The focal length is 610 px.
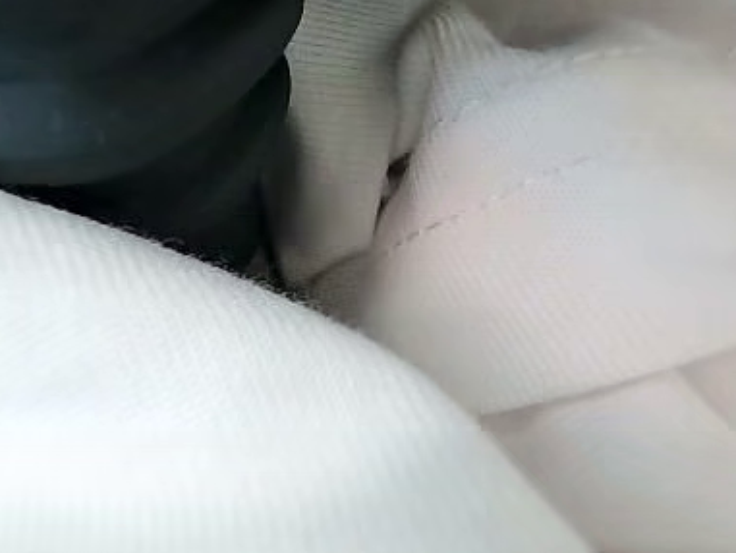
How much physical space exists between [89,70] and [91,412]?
3.1 centimetres

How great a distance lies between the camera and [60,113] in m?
0.056

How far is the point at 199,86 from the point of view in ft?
0.200

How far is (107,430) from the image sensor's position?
55mm

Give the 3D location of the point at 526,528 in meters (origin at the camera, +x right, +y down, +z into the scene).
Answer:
(0.015, 0.024, 0.058)

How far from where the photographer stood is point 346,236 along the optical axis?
0.254ft

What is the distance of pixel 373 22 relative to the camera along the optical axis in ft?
0.250

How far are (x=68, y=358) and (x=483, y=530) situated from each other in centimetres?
4.2

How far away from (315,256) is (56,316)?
0.033 metres

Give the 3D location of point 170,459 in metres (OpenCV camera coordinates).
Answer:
(-0.018, 0.017, 0.054)

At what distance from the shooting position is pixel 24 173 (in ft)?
0.192

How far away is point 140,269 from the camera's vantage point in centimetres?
6.0

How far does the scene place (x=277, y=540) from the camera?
2.07 inches

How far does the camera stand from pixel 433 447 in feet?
0.191

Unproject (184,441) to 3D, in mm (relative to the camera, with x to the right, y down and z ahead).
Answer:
(-17, 15, 55)
